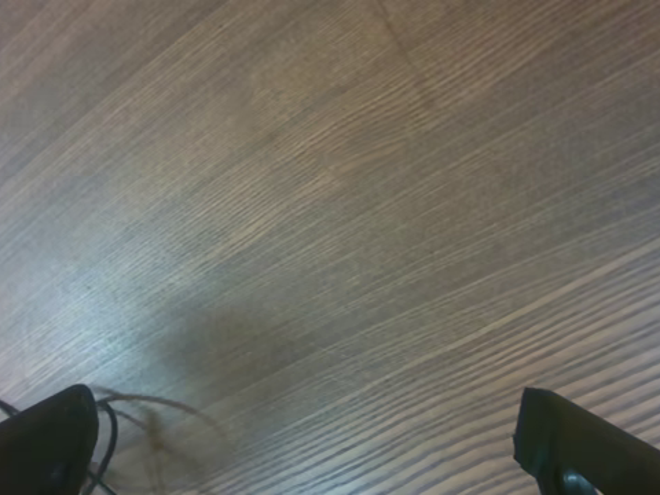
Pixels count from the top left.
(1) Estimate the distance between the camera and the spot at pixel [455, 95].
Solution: 26.6 cm.
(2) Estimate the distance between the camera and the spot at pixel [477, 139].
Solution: 26.4 cm.
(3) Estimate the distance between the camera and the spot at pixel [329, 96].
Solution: 28.4 cm.
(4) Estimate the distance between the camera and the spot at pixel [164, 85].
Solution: 31.1 cm.
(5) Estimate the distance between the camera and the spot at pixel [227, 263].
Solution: 30.3 cm.
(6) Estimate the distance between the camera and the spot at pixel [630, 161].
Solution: 24.7 cm.
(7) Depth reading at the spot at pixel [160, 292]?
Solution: 31.6 cm.
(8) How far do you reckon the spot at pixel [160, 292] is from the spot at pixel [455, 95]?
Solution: 23.7 cm.
